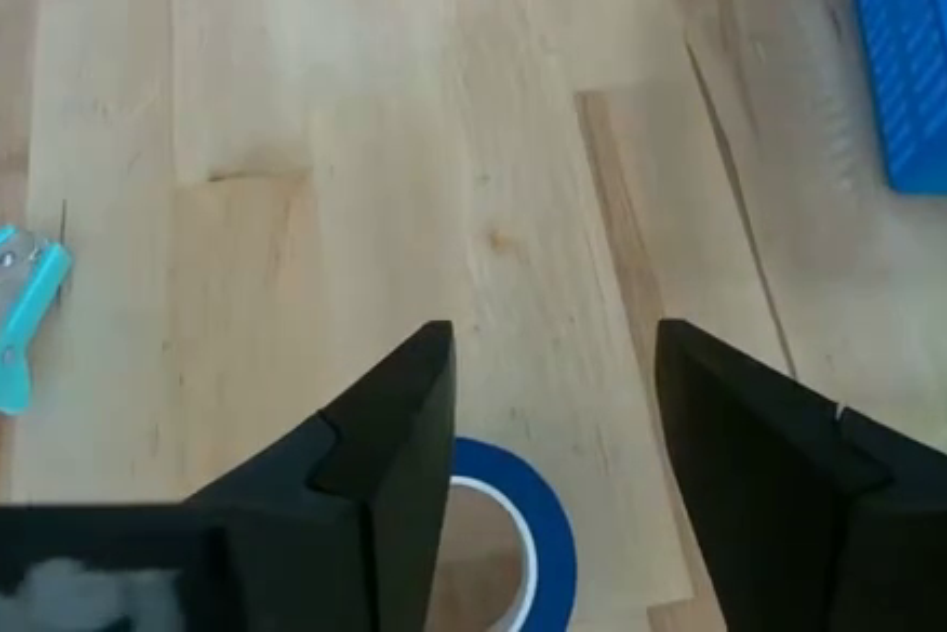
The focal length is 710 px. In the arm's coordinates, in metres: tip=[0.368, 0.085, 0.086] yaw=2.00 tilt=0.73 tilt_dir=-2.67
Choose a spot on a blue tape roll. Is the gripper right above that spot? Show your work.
Blue tape roll: pixel (491, 470)
Where the gripper would land: (553, 429)
Gap right in the image ≈ -0.017 m
Gap up in the image ≈ -0.013 m
Image right, in the arm's axes = (cos(yaw), sin(yaw)) = (cos(2.00), sin(2.00)) = (-0.416, 0.909)
Image up, in the arm's axes = (-sin(yaw), cos(yaw)) = (-0.909, -0.416)
Move = gap right · image right + gap up · image up = -0.017 · (-0.416, 0.909) + (-0.013) · (-0.909, -0.416) = (0.019, -0.010) m
Goal = tip + move = (0.368, 0.085) + (0.019, -0.010) = (0.387, 0.075) m
Distance to move = √(0.019² + (-0.010)²) = 0.021 m
Lined up (within 0.02 m)? 0.021 ≥ 0.02, so no
